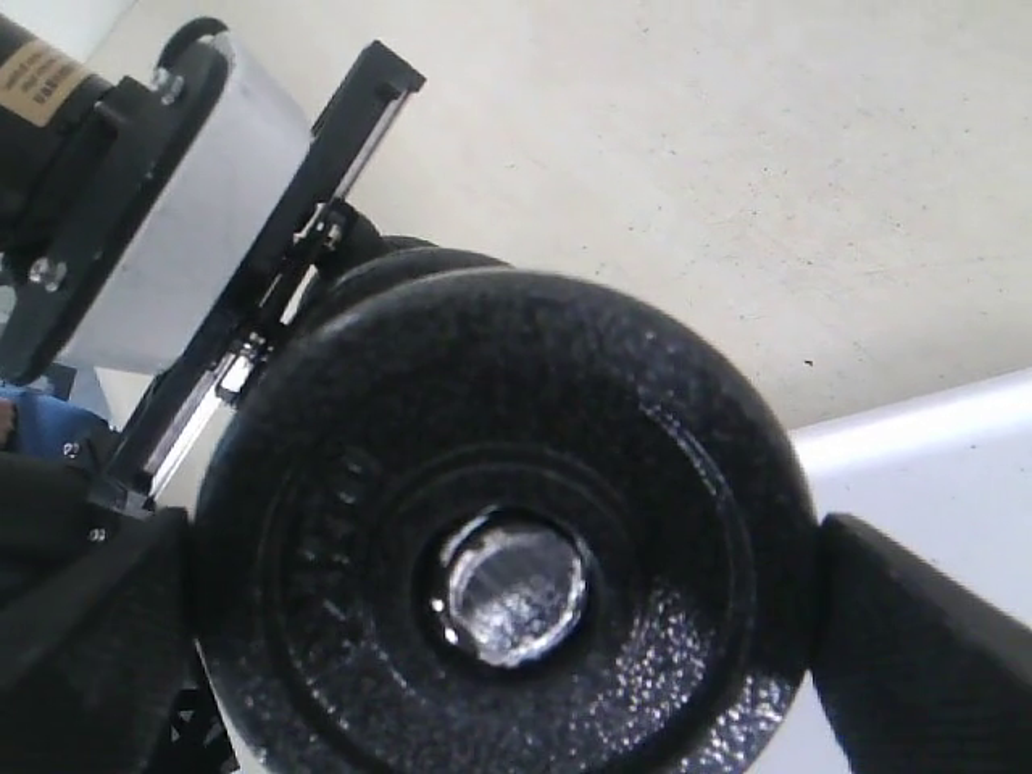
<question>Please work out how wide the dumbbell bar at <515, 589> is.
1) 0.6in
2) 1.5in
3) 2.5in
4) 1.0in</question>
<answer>1</answer>
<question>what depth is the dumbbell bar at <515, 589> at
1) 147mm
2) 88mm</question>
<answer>2</answer>
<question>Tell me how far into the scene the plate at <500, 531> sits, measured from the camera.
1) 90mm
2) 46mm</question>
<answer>1</answer>
